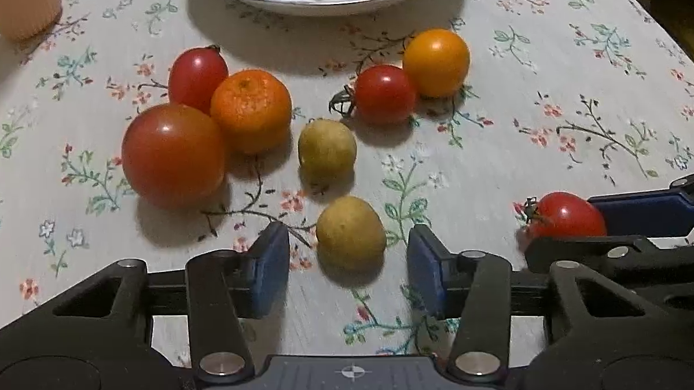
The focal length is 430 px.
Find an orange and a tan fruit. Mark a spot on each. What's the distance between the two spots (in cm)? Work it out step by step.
Orange: pixel (252, 106), depth: about 17.0 cm
Tan fruit: pixel (348, 229), depth: about 14.4 cm
Gap across the image: about 5.8 cm
Depth gap = 17.0 - 14.4 = 2.6 cm
Straight-line distance = sqrt(gap across the image^2 + depth gap^2) = sqrt(5.8^2 + 2.6^2) = 6.4 cm
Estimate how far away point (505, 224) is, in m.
0.171
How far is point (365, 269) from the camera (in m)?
0.159
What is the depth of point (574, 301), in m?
0.072
